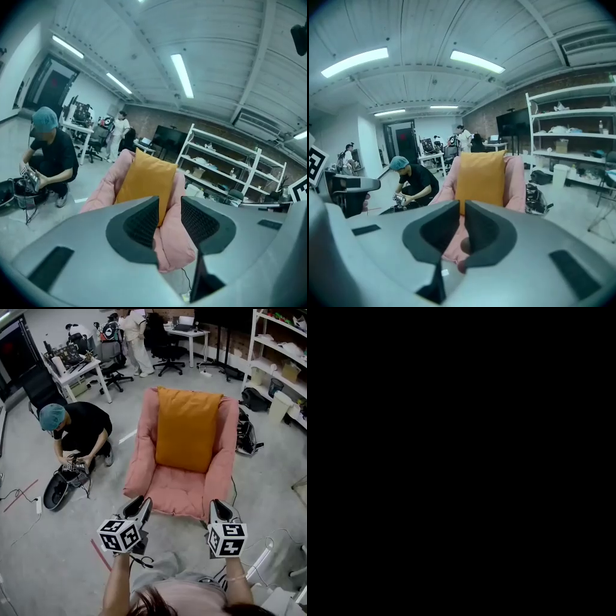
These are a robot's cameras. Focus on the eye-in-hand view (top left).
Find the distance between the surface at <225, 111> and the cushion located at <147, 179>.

Around 10.1 ft

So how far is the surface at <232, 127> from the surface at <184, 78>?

Around 7.1 ft

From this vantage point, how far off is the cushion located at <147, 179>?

Around 2.0 ft

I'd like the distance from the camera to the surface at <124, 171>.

Around 2.3 ft

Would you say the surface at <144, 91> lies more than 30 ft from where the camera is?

No

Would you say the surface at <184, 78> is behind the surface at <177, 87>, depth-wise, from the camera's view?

No

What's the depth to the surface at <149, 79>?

Around 8.2 ft

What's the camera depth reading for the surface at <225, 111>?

Around 7.0 ft

